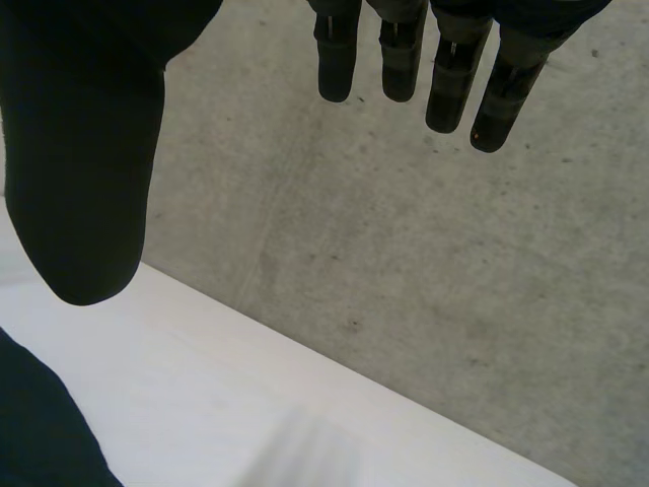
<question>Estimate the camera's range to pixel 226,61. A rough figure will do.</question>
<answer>That's 70 cm.</answer>
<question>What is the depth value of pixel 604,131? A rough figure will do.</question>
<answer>Somewhere near 56 cm.</answer>
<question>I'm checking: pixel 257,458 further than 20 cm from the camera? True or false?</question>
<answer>True.</answer>
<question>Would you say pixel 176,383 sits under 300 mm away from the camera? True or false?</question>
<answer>False.</answer>
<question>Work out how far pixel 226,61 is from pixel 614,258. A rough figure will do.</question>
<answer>~69 cm</answer>
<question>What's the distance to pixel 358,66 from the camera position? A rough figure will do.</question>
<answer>That's 64 cm.</answer>
